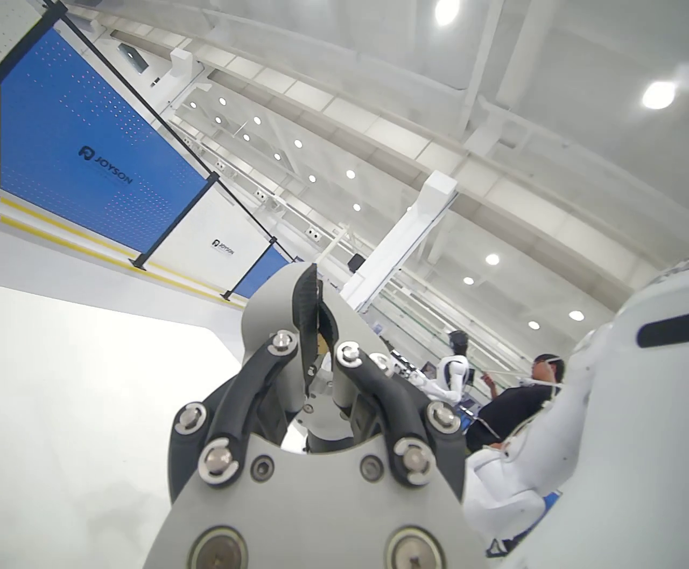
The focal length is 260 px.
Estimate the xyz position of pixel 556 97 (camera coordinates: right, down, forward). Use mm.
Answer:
(3408, -2801, 3451)

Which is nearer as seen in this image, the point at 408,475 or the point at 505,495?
the point at 408,475

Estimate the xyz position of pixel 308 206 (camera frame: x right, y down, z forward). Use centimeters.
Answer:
(-51.1, -244.1, 770.4)

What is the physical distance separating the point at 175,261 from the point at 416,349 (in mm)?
6357

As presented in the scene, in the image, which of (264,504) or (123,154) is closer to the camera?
(264,504)

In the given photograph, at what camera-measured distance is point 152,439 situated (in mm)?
347

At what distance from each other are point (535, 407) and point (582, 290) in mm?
5420

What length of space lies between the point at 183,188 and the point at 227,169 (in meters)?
6.047

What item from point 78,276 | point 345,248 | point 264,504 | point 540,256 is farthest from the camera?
point 345,248

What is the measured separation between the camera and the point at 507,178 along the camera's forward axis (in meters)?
4.915

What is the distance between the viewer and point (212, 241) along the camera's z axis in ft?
9.684

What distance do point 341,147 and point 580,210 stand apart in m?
5.162

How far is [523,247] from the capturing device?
5.255 meters

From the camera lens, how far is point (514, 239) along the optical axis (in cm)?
527.1

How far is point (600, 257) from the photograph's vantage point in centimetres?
434.5

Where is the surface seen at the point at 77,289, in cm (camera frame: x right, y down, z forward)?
(-154.0, 1.2, 151.1)

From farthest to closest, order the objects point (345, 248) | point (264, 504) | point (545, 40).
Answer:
point (345, 248) > point (545, 40) > point (264, 504)

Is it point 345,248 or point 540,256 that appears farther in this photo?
point 345,248

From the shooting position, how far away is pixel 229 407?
83mm

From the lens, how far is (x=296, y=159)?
24.496 feet

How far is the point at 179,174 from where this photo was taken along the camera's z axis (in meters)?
2.189

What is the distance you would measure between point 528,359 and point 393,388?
8099 mm

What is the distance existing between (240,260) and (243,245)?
22.0cm
